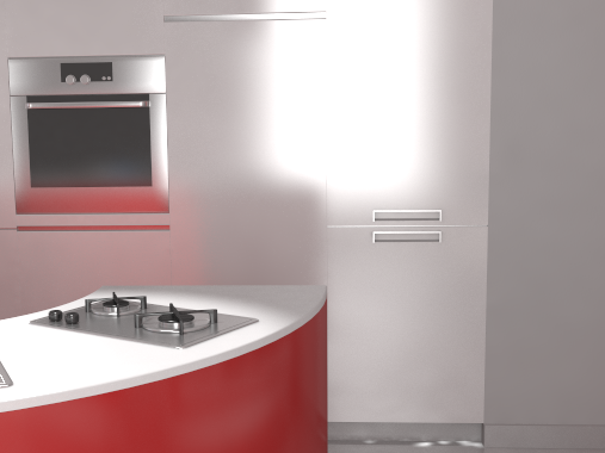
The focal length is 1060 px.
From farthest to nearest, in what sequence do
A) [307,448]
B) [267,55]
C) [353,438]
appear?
[353,438]
[267,55]
[307,448]

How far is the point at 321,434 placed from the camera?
269 centimetres

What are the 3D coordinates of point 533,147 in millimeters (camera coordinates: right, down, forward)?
(847, -290, 3966)

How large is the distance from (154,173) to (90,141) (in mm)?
274

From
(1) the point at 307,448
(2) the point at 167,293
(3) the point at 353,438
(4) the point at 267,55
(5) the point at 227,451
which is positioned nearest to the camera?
(5) the point at 227,451

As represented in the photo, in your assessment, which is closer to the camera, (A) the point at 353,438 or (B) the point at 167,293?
(B) the point at 167,293

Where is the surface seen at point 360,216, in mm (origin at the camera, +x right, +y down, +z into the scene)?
(218, -38, 4014)

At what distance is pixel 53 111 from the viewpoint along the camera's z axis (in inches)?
156

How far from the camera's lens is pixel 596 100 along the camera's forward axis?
3939 mm

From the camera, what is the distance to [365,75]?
3.94 metres

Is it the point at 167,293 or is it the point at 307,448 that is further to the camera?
the point at 167,293

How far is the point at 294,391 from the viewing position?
2.43m

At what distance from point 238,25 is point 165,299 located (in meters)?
1.57

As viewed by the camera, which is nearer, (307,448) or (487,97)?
(307,448)

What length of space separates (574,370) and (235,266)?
1346 mm

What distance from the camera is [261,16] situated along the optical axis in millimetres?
3929

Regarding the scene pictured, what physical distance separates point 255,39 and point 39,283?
1255 mm

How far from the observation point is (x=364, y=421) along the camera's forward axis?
4131 mm

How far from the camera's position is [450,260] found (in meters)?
4.03

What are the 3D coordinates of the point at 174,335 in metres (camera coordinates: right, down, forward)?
(-0.28, 0.24, 2.27)

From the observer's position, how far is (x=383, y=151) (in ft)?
13.0

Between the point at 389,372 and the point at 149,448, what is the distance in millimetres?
2174

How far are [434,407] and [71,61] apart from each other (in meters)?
1.92
